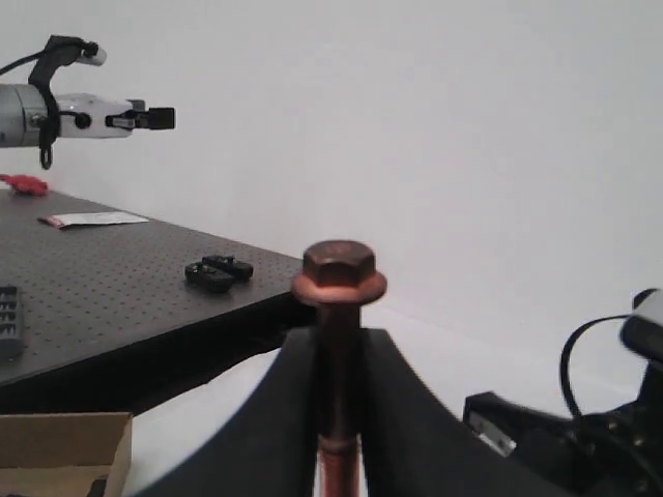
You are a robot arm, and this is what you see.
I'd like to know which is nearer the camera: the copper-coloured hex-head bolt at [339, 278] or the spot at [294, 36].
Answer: The copper-coloured hex-head bolt at [339, 278]
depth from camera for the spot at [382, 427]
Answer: 0.079 m
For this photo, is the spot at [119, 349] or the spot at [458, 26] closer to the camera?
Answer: The spot at [119, 349]
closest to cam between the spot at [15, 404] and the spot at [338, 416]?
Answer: The spot at [338, 416]
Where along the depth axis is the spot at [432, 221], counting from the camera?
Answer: 0.790 m
